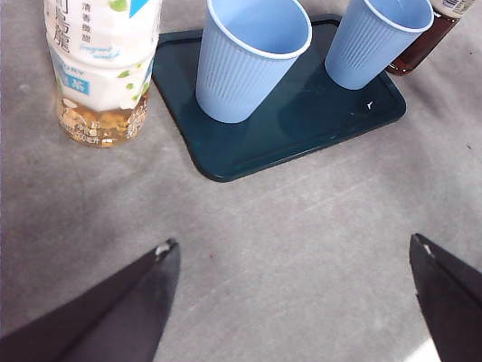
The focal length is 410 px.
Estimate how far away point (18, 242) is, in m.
0.274
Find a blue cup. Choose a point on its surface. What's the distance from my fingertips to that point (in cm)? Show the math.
Where the fingertips would meet: pixel (299, 248), depth: about 12.3 cm
Blue cup: pixel (358, 44), depth: about 41.6 cm
Ahead = object depth - fingertip depth = 41.6 - 12.3 = 29.3 cm
Right of the fingertips: about 6.2 cm
Down from the fingertips: about -13.6 cm
Distance = sqrt(ahead^2 + right^2 + down^2) = sqrt(29.3^2 + 6.2^2 + (-13.6)^2) = 32.9 cm
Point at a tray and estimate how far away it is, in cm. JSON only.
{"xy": [308, 115], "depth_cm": 42.8}
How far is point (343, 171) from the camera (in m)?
0.414
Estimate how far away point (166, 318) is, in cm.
11.3
